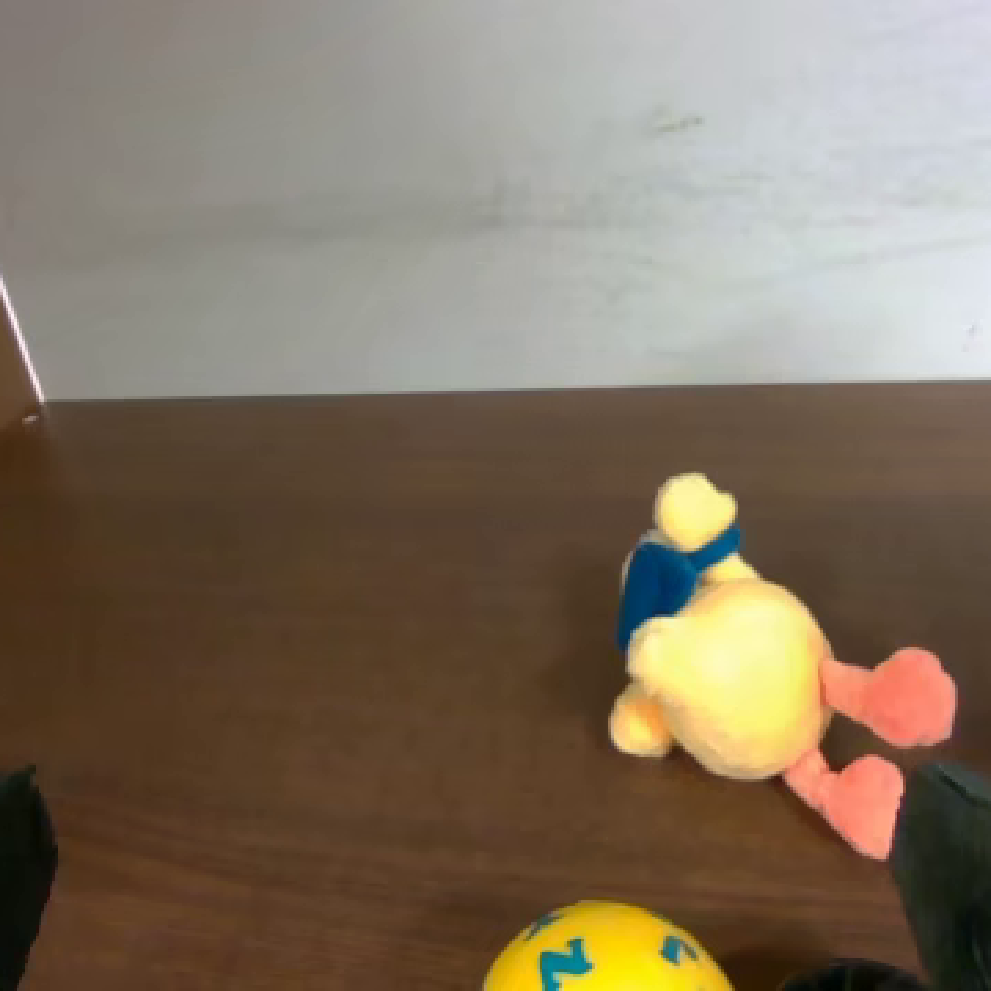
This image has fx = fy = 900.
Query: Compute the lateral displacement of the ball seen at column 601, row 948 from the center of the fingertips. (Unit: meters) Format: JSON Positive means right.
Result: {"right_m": 0.028}
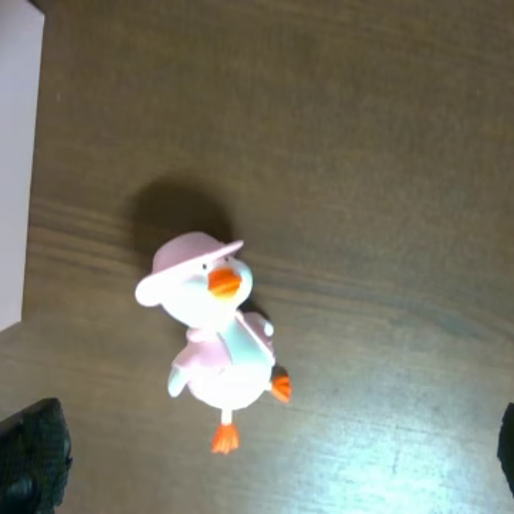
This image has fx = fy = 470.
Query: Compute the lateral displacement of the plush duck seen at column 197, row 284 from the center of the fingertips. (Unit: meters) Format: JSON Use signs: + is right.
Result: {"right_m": -0.050}
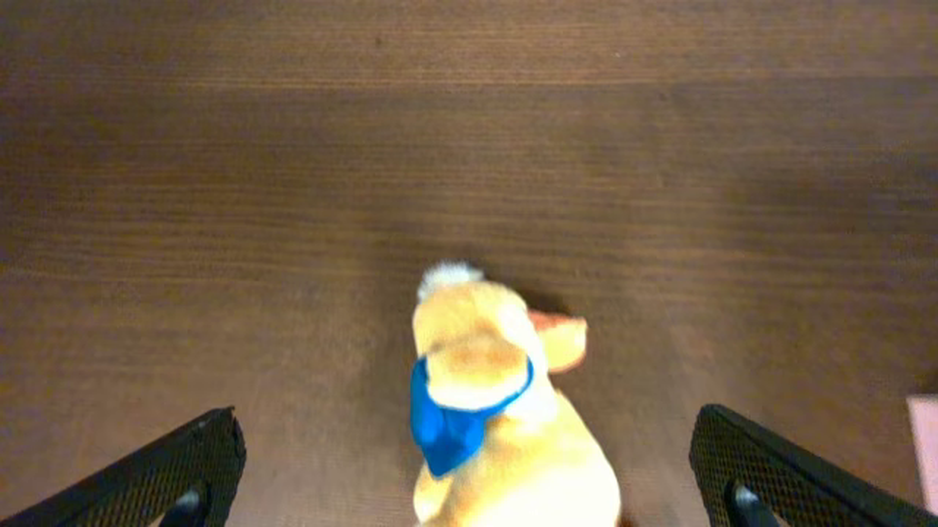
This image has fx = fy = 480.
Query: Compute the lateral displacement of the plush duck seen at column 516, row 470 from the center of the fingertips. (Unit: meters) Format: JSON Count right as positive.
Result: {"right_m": 0.015}
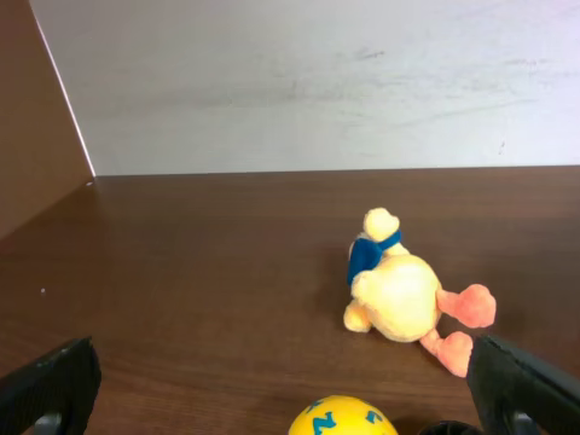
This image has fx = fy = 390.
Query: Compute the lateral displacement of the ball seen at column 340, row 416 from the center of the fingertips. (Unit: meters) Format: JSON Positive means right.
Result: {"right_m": 0.028}
